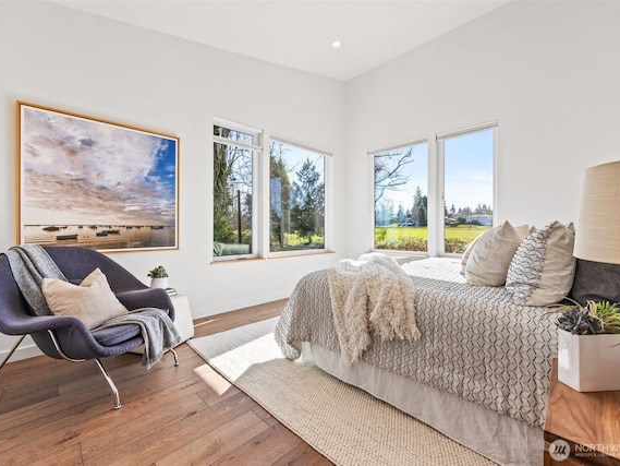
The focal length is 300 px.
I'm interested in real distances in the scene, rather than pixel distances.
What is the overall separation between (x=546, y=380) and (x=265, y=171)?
3352 mm

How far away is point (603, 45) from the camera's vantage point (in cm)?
254

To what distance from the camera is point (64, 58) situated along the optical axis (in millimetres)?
2430

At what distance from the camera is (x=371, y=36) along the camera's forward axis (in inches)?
135

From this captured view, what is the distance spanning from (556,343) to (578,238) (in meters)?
0.56

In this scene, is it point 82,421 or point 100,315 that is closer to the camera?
point 82,421

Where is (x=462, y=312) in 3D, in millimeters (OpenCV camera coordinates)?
(717, 375, 1423)

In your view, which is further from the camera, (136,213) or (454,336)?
(136,213)

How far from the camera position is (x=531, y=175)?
2.93 m

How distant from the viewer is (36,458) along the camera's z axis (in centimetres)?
128

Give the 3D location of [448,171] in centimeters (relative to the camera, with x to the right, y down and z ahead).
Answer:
(168, -74, 366)

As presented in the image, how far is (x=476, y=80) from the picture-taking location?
3.26 m

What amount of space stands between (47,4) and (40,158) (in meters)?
1.27

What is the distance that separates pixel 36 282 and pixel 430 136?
3.97 m

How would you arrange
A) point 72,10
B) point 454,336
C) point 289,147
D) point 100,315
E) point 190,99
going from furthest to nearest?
point 289,147 → point 190,99 → point 72,10 → point 100,315 → point 454,336

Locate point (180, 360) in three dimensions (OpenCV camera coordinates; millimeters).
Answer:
(-992, 972, 2231)

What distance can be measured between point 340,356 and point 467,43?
3545 mm

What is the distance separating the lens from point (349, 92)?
4.60 meters

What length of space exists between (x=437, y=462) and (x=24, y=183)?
10.6 feet

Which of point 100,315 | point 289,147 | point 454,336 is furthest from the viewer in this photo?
point 289,147

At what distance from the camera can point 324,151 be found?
4.49 m

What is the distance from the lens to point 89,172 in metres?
2.54
